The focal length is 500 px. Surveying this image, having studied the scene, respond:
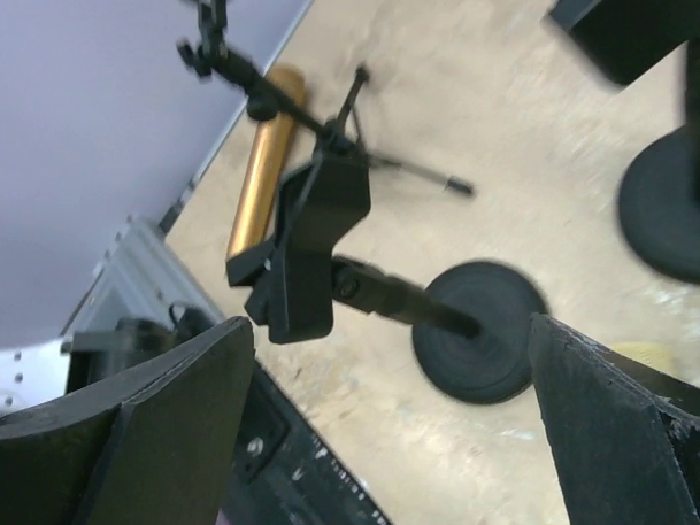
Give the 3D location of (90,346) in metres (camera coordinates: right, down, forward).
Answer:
(-0.199, 0.065, 0.400)

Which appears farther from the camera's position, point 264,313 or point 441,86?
point 441,86

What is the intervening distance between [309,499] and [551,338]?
1.184 ft

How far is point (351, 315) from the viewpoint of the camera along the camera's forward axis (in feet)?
1.48

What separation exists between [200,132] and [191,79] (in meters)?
0.07

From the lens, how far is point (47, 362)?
1.316 ft

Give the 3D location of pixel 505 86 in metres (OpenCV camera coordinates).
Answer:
(0.133, -0.151, 0.419)

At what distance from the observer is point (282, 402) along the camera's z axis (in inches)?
18.47

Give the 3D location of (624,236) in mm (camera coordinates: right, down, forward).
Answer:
(187, -18, 325)

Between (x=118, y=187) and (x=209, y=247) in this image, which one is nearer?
(x=209, y=247)

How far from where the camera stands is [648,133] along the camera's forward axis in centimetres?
34.0

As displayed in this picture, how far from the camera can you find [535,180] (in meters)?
0.38

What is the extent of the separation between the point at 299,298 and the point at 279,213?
0.03 metres

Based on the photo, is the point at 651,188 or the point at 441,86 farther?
the point at 441,86

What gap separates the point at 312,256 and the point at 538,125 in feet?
0.90

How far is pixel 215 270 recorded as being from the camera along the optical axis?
1.893 ft

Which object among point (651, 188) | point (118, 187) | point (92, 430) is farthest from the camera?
point (118, 187)

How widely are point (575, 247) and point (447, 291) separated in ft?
0.33

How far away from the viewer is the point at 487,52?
0.44 metres

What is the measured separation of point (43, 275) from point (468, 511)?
58.7 cm

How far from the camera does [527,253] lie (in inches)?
14.62

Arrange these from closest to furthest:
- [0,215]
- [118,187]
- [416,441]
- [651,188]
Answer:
[651,188] → [416,441] → [0,215] → [118,187]

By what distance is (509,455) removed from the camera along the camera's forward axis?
34.2 centimetres
